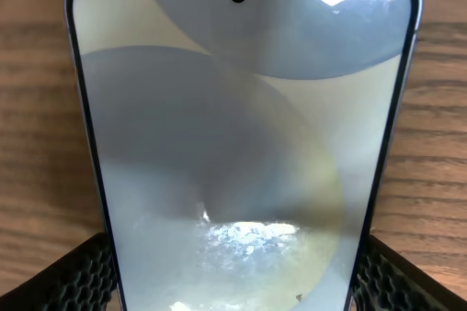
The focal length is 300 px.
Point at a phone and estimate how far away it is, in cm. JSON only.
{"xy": [242, 72], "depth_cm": 6.7}
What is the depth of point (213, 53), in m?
0.065
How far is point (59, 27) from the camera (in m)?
0.074
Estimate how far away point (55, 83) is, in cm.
7.9
